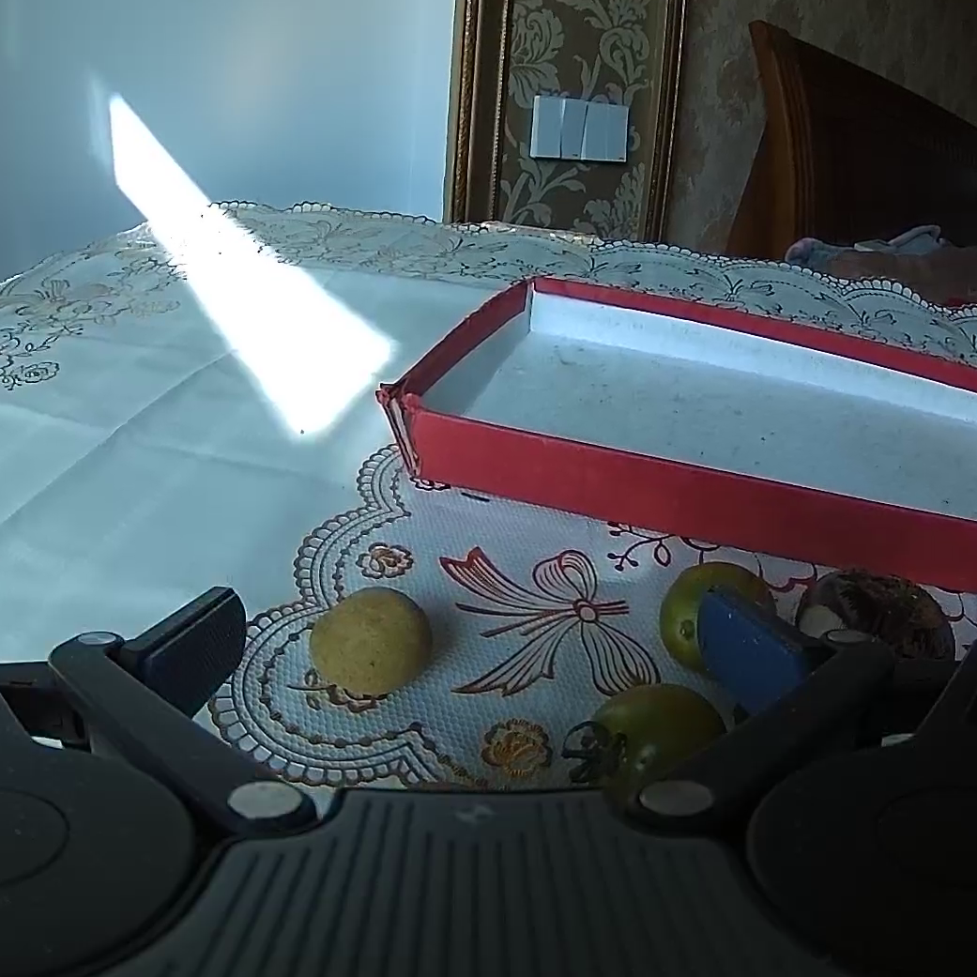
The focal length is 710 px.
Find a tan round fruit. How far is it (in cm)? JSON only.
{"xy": [374, 641], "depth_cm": 16.5}
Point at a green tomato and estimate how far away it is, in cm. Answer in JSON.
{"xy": [645, 729], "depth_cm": 14.0}
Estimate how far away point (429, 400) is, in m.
0.29
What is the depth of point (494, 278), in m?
0.52
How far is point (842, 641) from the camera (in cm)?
9.5
